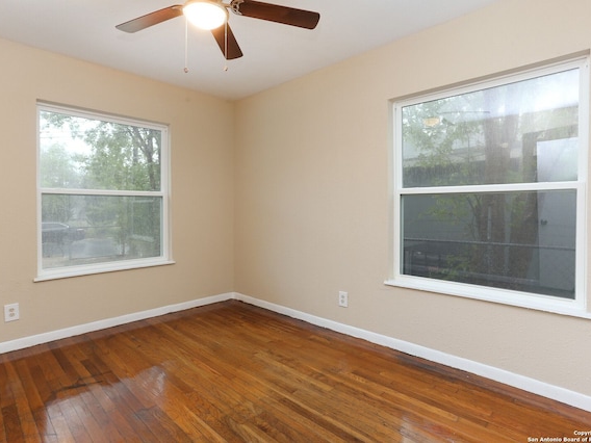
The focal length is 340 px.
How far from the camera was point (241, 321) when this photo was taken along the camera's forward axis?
3.56 m

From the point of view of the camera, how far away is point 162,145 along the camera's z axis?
148 inches

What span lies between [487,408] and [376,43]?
2.72 meters

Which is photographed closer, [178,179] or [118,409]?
[118,409]

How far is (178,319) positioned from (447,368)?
101 inches

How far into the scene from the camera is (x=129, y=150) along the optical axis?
355 cm

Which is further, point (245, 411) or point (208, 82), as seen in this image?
point (208, 82)

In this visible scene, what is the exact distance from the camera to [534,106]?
2.32 m

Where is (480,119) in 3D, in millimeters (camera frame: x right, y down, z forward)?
(1341, -746, 2545)

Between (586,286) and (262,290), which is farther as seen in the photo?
(262,290)

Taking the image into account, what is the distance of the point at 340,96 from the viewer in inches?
126

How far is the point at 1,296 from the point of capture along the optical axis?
8.92 ft

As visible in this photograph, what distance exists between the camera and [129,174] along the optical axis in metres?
3.55

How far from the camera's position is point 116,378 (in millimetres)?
2349

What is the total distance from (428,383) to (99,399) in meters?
2.11

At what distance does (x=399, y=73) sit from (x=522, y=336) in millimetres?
2109

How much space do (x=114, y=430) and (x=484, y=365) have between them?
2.36 meters

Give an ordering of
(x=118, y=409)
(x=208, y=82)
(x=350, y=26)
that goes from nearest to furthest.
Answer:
(x=118, y=409), (x=350, y=26), (x=208, y=82)

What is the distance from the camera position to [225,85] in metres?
3.77

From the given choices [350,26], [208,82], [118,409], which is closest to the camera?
[118,409]

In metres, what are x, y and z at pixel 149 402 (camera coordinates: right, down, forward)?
(-0.89, 1.10, 2.06)

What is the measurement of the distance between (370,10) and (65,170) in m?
2.92

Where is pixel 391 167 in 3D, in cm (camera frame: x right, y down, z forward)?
(81, -45, 293)
